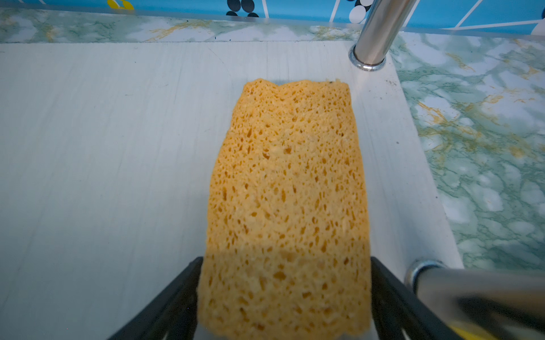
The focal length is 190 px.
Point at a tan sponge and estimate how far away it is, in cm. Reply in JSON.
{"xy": [284, 284], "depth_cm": 7.0}
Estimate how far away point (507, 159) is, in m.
0.203
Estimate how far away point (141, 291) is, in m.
0.094
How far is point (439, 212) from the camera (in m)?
0.114
